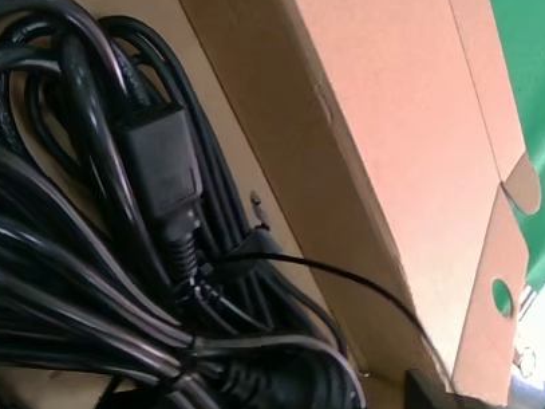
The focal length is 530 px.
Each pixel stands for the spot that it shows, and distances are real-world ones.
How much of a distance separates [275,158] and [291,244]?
0.048 m

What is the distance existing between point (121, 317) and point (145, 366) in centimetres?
1.3

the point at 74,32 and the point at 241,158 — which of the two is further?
the point at 241,158

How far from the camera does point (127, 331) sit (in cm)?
11.9

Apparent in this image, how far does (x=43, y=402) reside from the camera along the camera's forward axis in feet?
0.616

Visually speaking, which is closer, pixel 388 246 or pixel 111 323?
pixel 111 323

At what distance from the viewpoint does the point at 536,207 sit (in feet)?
1.352

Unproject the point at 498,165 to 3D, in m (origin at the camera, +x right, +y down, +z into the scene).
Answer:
(0.160, -0.028, 0.372)

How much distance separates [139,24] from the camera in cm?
16.6

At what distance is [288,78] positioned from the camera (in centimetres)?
19.7

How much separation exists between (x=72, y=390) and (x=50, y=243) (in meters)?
0.107

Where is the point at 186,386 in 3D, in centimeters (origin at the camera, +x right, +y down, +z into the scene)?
(-2.0, 4.3, 12.5)

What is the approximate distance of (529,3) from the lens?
38.4 cm

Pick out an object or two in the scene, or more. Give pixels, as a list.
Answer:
- black power cables (74,259)

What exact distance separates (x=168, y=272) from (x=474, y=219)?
0.229m

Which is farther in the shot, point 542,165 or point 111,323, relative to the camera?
point 542,165

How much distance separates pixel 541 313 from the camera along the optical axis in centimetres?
218.4

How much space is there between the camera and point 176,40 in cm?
20.7
